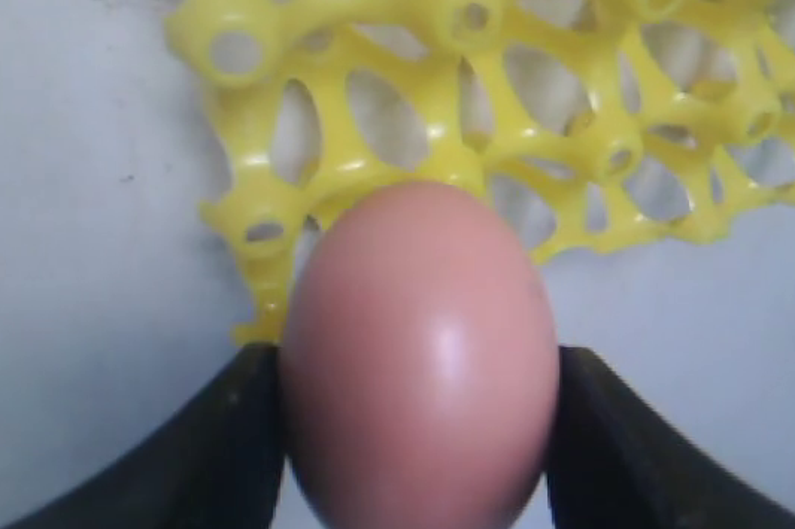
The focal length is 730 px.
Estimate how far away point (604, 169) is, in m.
0.20
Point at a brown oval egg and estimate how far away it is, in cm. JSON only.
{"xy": [421, 358], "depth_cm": 9.6}
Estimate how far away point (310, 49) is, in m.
0.19
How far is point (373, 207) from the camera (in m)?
0.11
